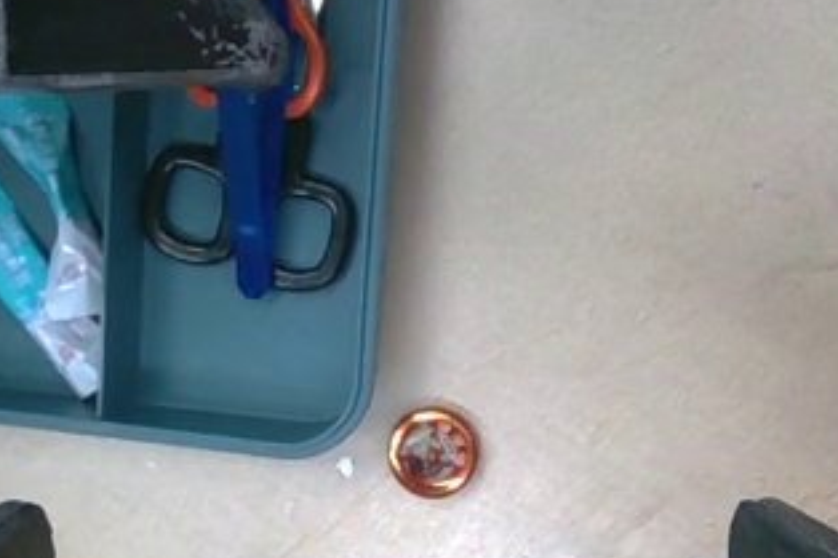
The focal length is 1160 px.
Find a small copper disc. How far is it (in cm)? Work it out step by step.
Location: (431, 449)
Opposite edges: (435, 407), (435, 497)
Span in the image = 497 - 407 = 90 px
Actual span ~ 2.6 cm
Depth = focal length * actual span / span in the image = 1160 * 2.6 / 90 = 33.5 cm
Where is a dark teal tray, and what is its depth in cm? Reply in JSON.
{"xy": [233, 372], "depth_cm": 34.5}
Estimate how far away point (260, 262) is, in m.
0.328
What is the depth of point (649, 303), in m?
0.319
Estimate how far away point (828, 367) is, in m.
0.313
